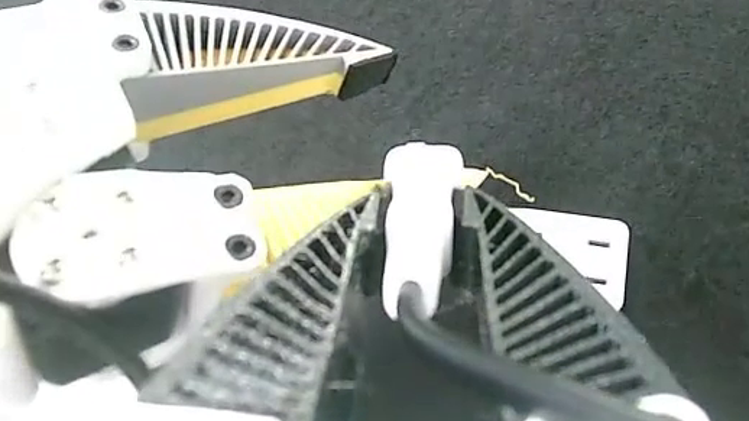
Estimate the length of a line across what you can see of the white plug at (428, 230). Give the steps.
Real size ≈ 1.3 cm
Edge pixels: (386, 230), (453, 231)
Apparent size = √((453 - 386)² + (231 - 230)²) = 67 px
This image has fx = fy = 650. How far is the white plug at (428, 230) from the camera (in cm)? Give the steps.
Distance = focal length × real size / apparent size = 650 × 1.3 / 67 = 12.6 cm
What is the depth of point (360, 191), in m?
0.131
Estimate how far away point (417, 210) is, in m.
0.125
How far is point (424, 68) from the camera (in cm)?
26.2
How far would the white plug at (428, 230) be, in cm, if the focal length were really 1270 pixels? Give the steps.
Distance = focal length × real size / apparent size = 1270 × 1.3 / 67 = 24.6 cm
